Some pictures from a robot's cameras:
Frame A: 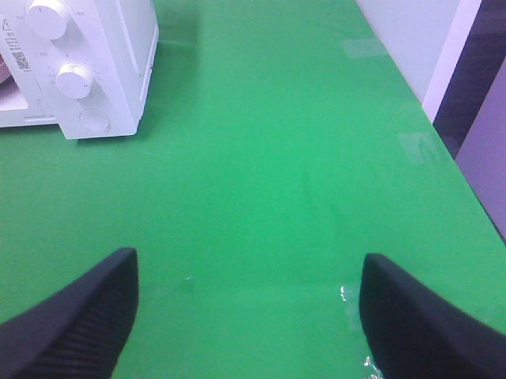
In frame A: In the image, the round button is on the left.
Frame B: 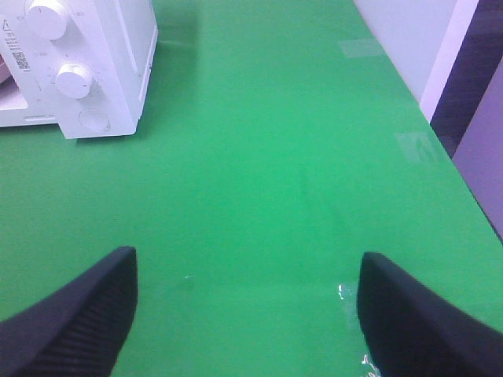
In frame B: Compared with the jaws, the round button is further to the left in the image.
